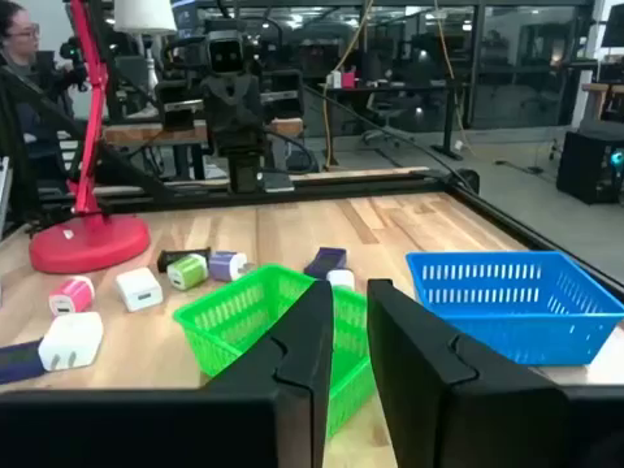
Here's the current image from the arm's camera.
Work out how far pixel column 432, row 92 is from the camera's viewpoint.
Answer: 468.6 centimeters
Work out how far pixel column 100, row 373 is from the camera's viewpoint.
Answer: 35.4 centimeters
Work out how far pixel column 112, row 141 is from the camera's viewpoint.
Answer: 165.0 centimeters
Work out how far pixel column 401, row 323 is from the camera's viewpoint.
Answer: 7.9 centimeters
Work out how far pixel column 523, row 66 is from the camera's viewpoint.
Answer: 481.4 centimeters
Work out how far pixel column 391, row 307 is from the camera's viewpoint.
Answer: 8.7 centimeters
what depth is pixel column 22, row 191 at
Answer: 67.7 centimeters
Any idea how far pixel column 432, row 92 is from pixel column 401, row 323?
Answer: 505.2 centimeters
